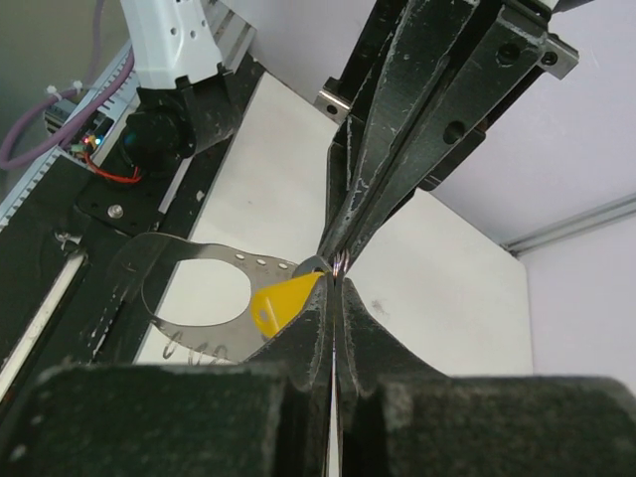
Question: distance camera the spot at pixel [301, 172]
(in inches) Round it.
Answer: 25

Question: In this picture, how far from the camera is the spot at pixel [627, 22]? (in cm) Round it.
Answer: 55

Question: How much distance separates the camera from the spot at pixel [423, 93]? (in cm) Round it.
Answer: 16

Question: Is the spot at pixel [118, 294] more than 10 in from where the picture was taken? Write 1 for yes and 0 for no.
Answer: 1

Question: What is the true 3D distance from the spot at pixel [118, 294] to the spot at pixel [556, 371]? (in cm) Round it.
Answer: 76

